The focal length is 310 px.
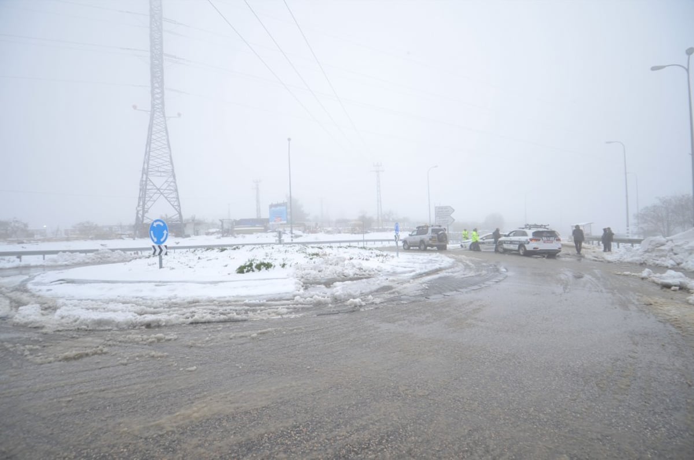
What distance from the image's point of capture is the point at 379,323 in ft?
18.7

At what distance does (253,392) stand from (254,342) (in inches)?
62.9

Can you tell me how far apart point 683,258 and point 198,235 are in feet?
187

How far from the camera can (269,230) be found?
63.3 metres

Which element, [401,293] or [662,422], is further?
[401,293]

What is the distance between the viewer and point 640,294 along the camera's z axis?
7938mm

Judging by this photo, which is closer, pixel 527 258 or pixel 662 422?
pixel 662 422

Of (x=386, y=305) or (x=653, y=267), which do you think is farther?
(x=653, y=267)

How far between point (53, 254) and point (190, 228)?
27.1 meters

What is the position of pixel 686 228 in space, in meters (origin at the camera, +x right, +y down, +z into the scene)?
(37.10, -0.13, 34.12)

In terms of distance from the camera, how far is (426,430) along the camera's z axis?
245cm

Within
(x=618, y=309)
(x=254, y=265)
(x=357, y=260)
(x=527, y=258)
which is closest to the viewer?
(x=618, y=309)

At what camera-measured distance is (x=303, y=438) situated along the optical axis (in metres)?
2.36

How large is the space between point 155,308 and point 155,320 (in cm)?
138

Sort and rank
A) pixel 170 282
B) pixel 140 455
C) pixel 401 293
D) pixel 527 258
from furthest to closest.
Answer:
1. pixel 527 258
2. pixel 170 282
3. pixel 401 293
4. pixel 140 455

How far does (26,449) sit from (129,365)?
1639 millimetres

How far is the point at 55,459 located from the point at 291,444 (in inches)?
62.3

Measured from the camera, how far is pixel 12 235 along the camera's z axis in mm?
40375

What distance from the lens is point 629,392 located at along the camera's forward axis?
3.08 m

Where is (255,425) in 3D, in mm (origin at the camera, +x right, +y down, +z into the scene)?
(-746, 1591, 2543)

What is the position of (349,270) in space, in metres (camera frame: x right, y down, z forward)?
(0.08, 1.53, 11.80)

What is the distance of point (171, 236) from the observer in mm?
42812

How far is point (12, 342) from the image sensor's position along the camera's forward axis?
189 inches
